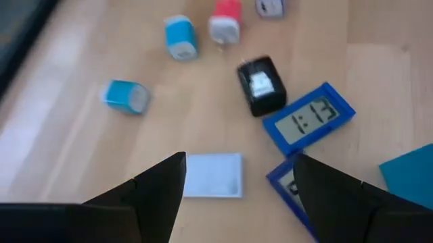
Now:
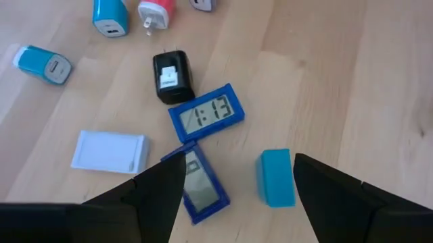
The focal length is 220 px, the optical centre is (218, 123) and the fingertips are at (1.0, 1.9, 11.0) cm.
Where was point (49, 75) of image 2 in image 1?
[132, 105]
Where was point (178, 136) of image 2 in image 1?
[279, 149]
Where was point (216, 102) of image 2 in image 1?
[315, 105]
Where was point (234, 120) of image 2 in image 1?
[343, 121]
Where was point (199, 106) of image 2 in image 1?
[296, 112]
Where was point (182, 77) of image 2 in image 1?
[275, 82]
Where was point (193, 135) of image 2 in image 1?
[296, 145]
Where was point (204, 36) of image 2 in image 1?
[279, 42]
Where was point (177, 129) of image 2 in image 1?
[277, 141]
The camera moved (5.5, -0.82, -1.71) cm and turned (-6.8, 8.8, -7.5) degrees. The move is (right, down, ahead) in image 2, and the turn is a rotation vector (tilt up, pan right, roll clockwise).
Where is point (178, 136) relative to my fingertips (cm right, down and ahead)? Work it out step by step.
Match in image 1: (279, 149)
Lens distortion: small
Corrected for the turn = (279, 149) rotated by (6.8, -8.8, 7.5) degrees = (241, 128)
Disparity in x = 241 - 178 = 63 px
Pixels from centre = 241 - 218 = 23 px
Depth = (focal length * move right - pixels from centre * move ahead) / disparity = (220 * 5.5 - 23 * (-1.71)) / 63 = (1210 - (-39.33)) / 63 = 1249.33 / 63 = 19.8 cm
Right of the camera = (x - centre x) * depth / focal length = (178 - 218) * 19.8 / 220 = -3.6 cm
Down from the camera = (y - centre y) * depth / focal length = (136 - 123) * 19.8 / 220 = 1.2 cm
From the fingertips = (right, down, depth) - fingertips = (-3.6, 1.2, 19.8) - (1.0, 1.9, 11.0) = (-4.6, -0.7, 8.8) cm
Is that point where the fingertips would close? no
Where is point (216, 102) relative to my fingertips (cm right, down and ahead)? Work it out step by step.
Match in image 1: (315, 105)
Lens distortion: small
Corrected for the turn = (315, 105) rotated by (6.8, -8.8, 7.5) degrees = (281, 90)
Disparity in x = 281 - 216 = 65 px
Pixels from centre = 281 - 218 = 63 px
Depth = (focal length * move right - pixels from centre * move ahead) / disparity = (220 * 5.5 - 63 * (-1.71)) / 65 = (1210 - (-107.73)) / 65 = 1317.73 / 65 = 20.3 cm
Right of the camera = (x - centre x) * depth / focal length = (216 - 218) * 20.3 / 220 = -0.2 cm
Down from the camera = (y - centre y) * depth / focal length = (102 - 123) * 20.3 / 220 = -1.9 cm
From the fingertips = (right, down, depth) - fingertips = (-0.2, -1.9, 20.3) - (1.0, 1.9, 11.0) = (-1.2, -3.8, 9.3) cm
Is that point where the fingertips would close? no
